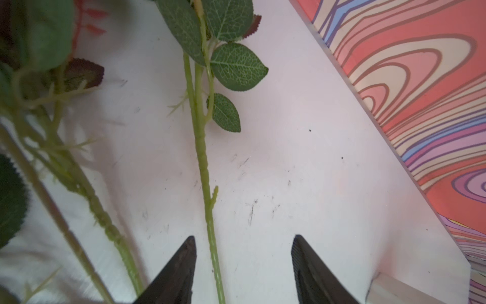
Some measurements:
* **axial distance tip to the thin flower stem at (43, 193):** 0.01 m.
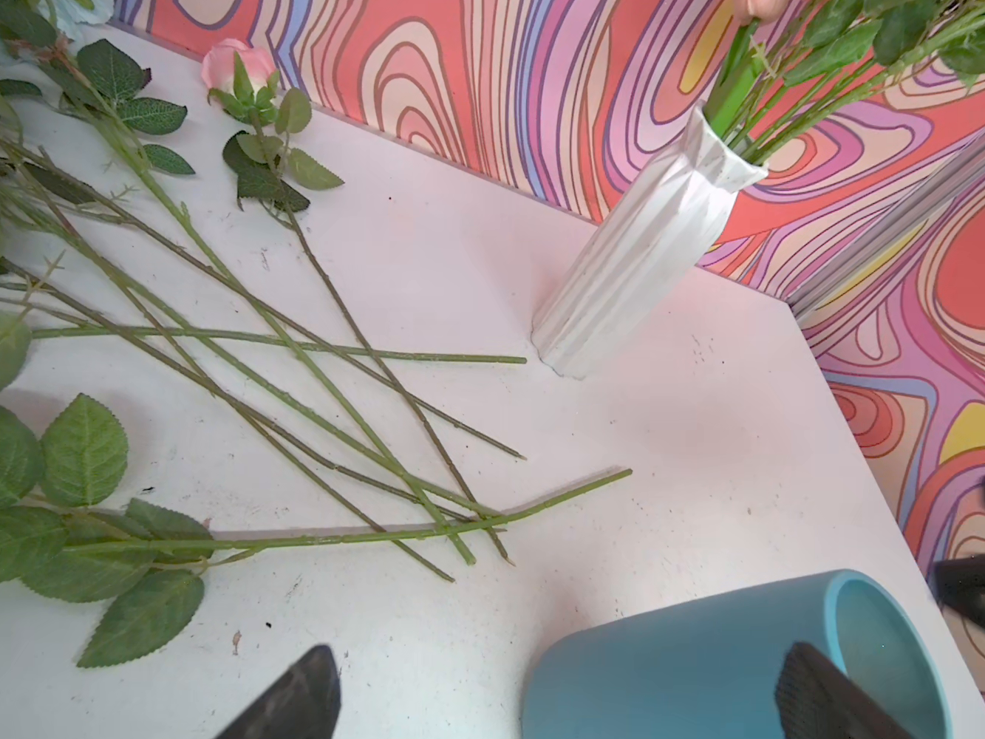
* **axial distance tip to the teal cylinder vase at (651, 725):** 0.08 m.
